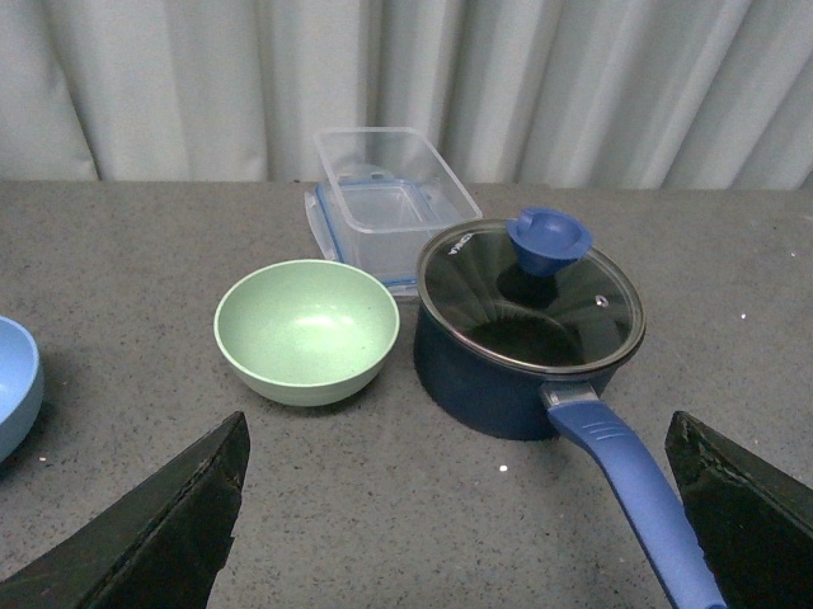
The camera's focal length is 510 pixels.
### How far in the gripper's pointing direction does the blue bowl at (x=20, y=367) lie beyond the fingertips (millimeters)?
204 mm

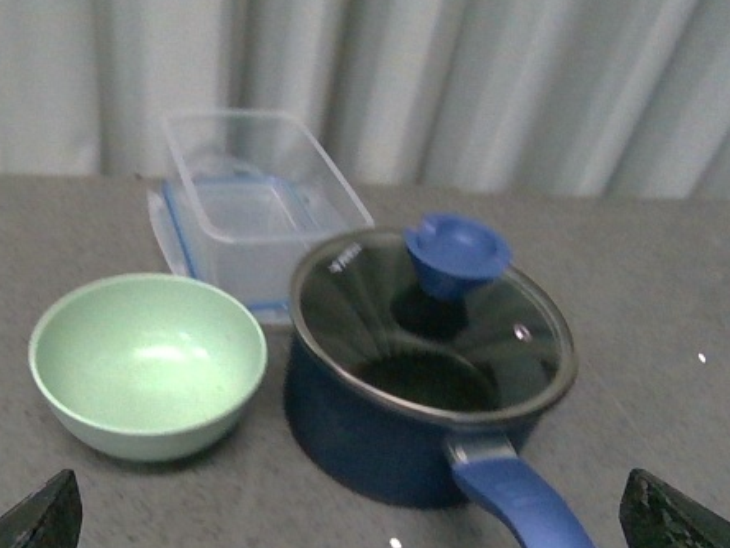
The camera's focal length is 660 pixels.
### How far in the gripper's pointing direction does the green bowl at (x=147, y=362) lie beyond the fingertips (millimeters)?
289 mm

